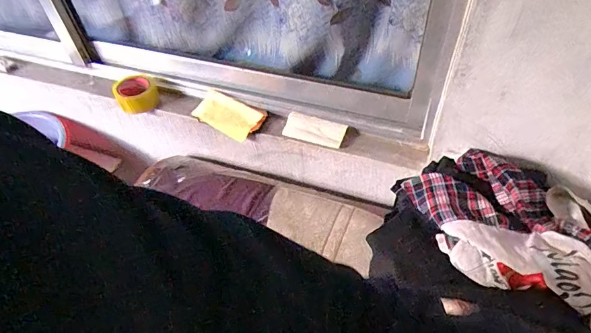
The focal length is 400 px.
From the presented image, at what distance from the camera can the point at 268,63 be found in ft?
3.334

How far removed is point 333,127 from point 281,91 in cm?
15.9

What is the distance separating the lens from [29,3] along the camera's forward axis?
99.0 centimetres

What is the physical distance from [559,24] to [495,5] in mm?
86

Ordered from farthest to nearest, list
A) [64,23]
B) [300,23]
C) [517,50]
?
[64,23] > [300,23] > [517,50]

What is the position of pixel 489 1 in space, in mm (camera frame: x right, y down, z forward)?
(266, -226, 546)

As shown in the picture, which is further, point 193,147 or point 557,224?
point 193,147

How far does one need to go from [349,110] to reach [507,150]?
0.347m

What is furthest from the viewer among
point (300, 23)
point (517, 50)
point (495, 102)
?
point (300, 23)

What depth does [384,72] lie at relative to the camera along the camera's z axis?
0.944 metres

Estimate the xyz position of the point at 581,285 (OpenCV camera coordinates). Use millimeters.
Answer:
(389, 162, 543)

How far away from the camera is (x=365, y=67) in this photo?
0.949 metres

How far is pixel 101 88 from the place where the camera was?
43.80 inches

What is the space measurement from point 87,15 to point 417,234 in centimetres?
106.1

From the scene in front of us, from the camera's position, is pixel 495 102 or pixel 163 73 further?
pixel 163 73

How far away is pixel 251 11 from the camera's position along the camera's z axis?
36.96 inches

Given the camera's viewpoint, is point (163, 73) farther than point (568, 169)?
Yes

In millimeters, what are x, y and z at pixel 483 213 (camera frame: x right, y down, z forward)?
(313, 78, 663)

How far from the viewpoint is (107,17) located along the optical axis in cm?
116.1

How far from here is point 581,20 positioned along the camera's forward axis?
0.521 meters

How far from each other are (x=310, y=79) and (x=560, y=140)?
1.687 ft

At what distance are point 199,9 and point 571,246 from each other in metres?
0.873

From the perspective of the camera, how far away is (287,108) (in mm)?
963
